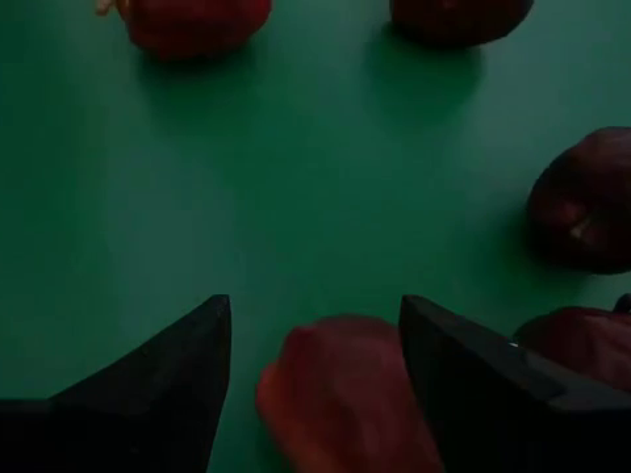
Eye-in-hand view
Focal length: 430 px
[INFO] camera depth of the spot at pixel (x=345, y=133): 245 mm
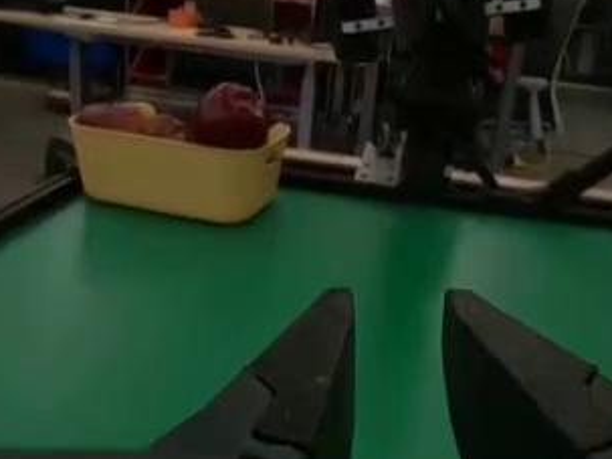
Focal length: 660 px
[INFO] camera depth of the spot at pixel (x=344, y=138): 3298 mm
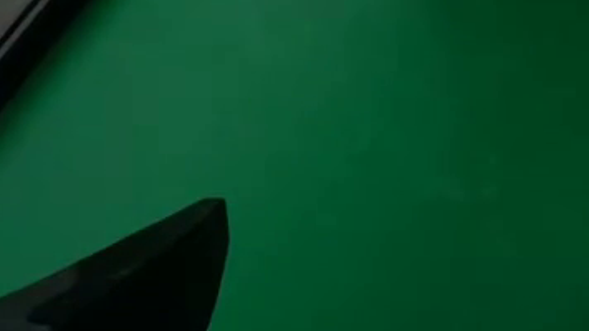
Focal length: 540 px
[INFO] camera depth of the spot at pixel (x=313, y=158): 218 mm
